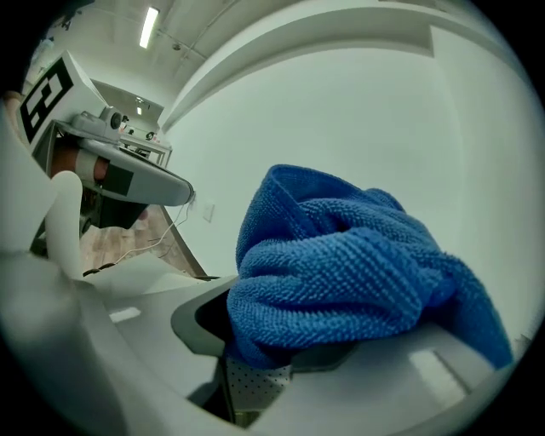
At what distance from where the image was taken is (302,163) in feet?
1.232

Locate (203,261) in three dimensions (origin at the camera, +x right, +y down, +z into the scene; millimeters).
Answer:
(-336, 219, 565)

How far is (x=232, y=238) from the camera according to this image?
48.3 centimetres

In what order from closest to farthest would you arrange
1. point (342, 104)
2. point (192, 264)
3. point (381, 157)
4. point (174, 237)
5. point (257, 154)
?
1. point (381, 157)
2. point (342, 104)
3. point (257, 154)
4. point (192, 264)
5. point (174, 237)

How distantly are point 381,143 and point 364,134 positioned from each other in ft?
0.180

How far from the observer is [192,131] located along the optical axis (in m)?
1.024

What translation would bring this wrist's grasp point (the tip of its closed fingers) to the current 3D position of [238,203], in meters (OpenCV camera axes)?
(-0.126, -0.100, 0.383)

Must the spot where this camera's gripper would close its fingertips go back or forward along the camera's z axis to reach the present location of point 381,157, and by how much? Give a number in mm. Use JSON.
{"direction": "forward", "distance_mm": 151}

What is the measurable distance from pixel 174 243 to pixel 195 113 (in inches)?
57.22

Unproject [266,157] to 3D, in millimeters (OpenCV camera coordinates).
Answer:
(-26, -216, 454)

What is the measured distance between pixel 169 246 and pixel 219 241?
1.744 feet

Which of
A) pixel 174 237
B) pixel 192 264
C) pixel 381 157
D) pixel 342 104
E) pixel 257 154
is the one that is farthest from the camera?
pixel 174 237

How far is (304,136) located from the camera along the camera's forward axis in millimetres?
379

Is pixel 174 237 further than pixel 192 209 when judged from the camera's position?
Yes

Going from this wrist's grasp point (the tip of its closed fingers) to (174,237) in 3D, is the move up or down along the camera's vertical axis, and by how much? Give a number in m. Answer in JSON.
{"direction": "down", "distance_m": 0.106}

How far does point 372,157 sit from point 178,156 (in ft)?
5.273

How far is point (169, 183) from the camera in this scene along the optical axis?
8.8 centimetres

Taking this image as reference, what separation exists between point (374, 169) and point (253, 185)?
1.261ft

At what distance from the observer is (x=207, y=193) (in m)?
0.633

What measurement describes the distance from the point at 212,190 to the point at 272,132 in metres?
0.396

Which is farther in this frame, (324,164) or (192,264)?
(192,264)

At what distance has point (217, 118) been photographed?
0.745 meters

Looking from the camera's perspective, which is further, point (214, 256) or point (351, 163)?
point (214, 256)

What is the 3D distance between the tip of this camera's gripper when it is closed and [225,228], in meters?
0.449

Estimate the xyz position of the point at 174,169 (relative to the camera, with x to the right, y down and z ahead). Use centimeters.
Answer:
(-104.2, -48.7, 112.1)

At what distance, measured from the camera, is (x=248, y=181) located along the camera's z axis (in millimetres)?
482

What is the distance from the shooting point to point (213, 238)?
1.807 feet
